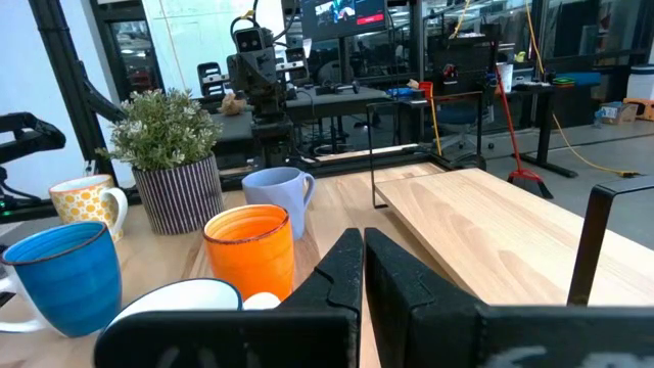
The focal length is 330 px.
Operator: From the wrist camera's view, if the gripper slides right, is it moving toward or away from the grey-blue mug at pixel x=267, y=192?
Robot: Away from.
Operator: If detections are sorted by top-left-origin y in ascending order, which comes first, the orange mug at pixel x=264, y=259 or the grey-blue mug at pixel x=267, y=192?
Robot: The grey-blue mug.
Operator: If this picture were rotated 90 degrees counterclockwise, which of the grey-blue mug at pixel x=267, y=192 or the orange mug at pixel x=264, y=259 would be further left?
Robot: The grey-blue mug.
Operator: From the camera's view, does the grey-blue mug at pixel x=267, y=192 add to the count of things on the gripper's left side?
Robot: Yes.
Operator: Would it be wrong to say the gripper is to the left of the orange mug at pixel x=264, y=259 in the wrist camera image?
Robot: Yes.
